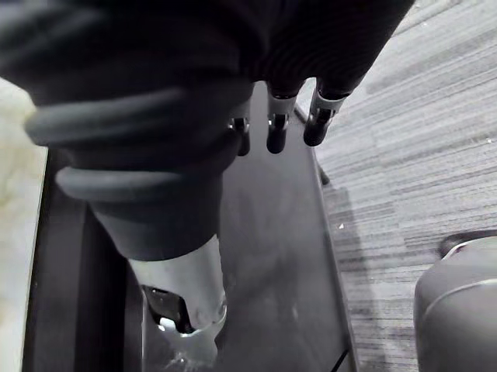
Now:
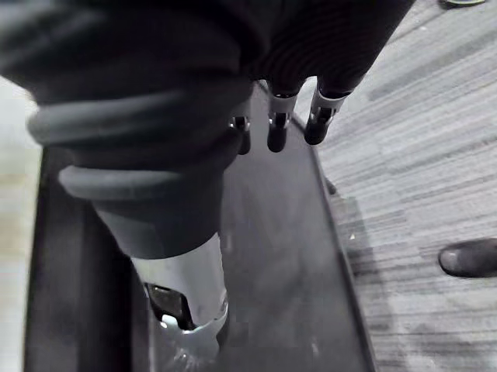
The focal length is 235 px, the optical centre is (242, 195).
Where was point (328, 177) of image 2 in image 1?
[322, 167]
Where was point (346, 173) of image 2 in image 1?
[340, 164]
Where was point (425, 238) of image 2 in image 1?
[410, 229]
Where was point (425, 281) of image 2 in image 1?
[407, 270]
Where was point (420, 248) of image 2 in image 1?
[405, 238]
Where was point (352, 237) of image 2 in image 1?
[341, 226]
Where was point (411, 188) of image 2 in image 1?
[401, 181]
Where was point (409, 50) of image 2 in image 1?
[410, 45]
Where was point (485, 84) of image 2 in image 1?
[480, 83]
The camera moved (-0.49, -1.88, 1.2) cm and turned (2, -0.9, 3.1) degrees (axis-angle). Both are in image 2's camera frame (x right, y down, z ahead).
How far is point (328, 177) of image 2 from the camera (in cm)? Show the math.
In image 1: (322, 167)
Lens distortion: small
With the camera's turn undone = (322, 167) rotated by (-2, 0.9, -3.1) degrees = (324, 171)
Parallax in y = 171 − 177 = -6 px, too small to triangulate
Depth by eye ≈ 68.1 cm
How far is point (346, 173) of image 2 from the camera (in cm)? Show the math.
In image 1: (340, 164)
Lens distortion: small
With the camera's turn undone = (340, 164) rotated by (-2, 0.9, -3.1) degrees = (342, 167)
Parallax in y = 167 − 173 = -6 px, too small to triangulate
Depth by eye ≈ 65.0 cm
